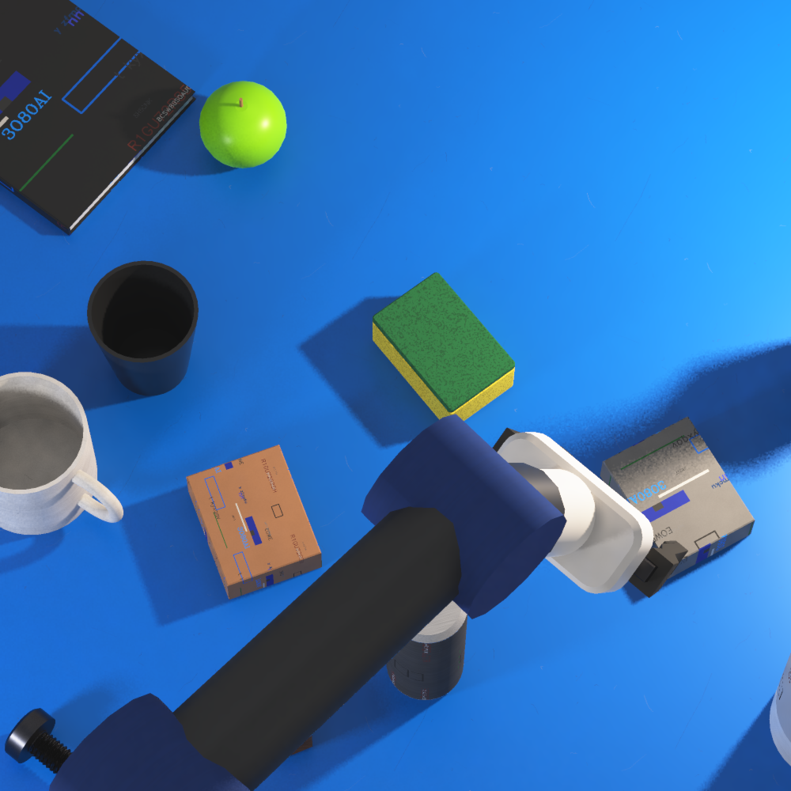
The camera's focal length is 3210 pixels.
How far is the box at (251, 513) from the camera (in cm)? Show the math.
Real size ≈ 9.1 cm
Edge pixels: (232, 461), (277, 582)
Size in the image = √((277 − 232)² + (582 − 461)²) = 129 px
Distance = focal length × real size ÷ size in the image = 3210 × 9.1 ÷ 129 = 226.4 cm
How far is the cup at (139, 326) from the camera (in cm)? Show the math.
Real size ≈ 7.6 cm
Edge pixels: (87, 316), (193, 337)
Size in the image = √((193 − 87)² + (337 − 316)²) = 108 px
Distance = focal length × real size ÷ size in the image = 3210 × 7.6 ÷ 108 = 225.9 cm
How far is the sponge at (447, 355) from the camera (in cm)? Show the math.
Real size ≈ 9.8 cm
Edge pixels: (398, 297), (487, 403)
Size in the image = √((487 − 398)² + (403 − 297)²) = 138 px
Distance = focal length × real size ÷ size in the image = 3210 × 9.8 ÷ 138 = 228.0 cm
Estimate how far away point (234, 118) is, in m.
2.31
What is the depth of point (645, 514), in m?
2.23
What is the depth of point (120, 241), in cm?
233.6
